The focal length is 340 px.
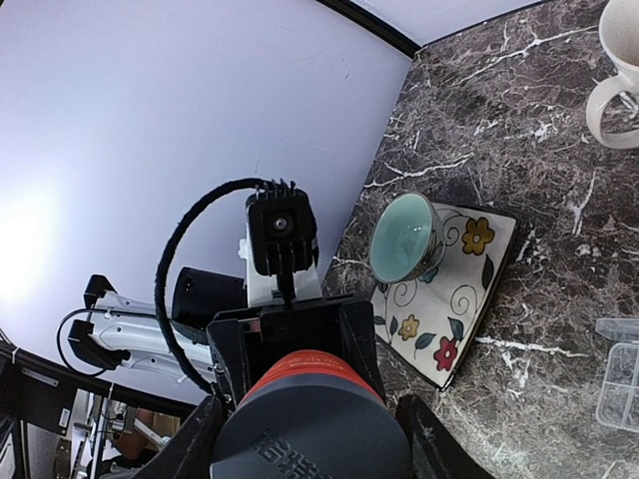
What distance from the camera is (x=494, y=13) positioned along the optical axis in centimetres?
46.7

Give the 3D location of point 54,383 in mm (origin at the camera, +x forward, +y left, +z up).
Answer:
(681, 683, -383)

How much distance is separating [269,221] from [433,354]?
0.285 meters

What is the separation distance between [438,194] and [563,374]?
31.3 centimetres

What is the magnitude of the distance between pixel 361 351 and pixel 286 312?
0.055 m

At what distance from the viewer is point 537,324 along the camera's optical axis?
274 mm

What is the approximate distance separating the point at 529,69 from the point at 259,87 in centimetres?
50.4

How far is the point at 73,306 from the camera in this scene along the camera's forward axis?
0.609 m

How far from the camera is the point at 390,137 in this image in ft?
2.179

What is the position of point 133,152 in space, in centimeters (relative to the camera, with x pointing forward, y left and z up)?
(59.9, 34.9, 17.4)

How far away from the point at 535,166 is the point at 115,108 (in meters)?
0.711

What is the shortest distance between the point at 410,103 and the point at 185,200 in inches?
19.41

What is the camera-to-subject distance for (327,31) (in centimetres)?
67.0

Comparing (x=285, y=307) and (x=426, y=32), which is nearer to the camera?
(x=285, y=307)

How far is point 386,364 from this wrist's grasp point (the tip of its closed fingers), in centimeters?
39.5

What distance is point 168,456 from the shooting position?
0.198ft

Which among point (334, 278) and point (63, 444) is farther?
point (63, 444)

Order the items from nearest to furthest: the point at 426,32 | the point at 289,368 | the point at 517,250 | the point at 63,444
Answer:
the point at 289,368 → the point at 517,250 → the point at 426,32 → the point at 63,444

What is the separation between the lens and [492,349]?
312 mm

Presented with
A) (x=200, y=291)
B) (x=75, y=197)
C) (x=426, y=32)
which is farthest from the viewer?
(x=426, y=32)

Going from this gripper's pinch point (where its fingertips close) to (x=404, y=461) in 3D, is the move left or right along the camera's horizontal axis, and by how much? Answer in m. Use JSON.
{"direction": "right", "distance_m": 0.023}

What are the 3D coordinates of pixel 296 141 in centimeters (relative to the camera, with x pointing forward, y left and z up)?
(69.5, 3.0, 20.7)

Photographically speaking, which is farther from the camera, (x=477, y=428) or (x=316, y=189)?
(x=316, y=189)

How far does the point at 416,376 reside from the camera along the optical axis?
1.291 ft

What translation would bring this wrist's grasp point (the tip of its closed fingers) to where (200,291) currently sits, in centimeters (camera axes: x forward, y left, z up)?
(18.2, 9.3, 0.9)

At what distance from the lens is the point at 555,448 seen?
20.4cm

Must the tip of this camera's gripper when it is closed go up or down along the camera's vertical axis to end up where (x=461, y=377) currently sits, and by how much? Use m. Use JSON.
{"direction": "down", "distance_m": 0.100}
